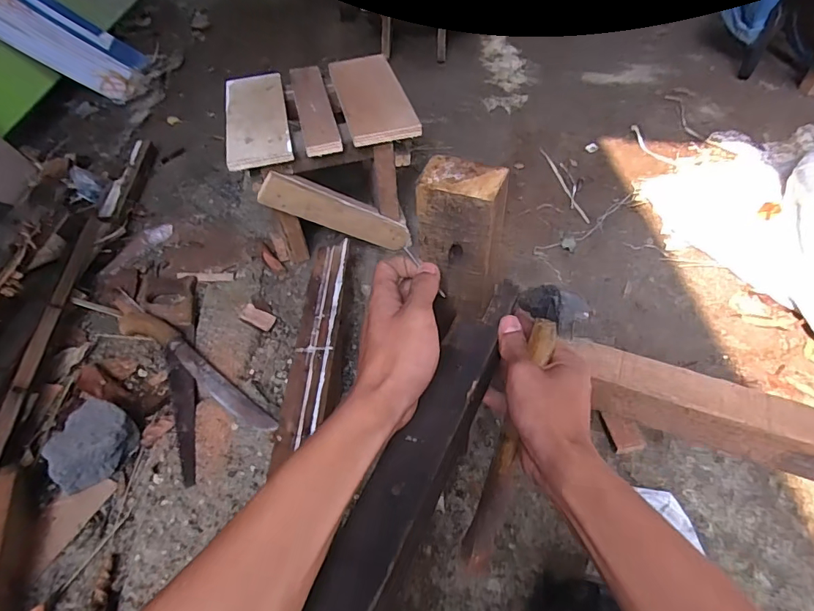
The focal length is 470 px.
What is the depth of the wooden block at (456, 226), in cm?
36.7
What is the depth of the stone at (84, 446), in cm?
66.5
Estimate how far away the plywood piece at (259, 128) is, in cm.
80.4
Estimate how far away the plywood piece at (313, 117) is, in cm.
81.5
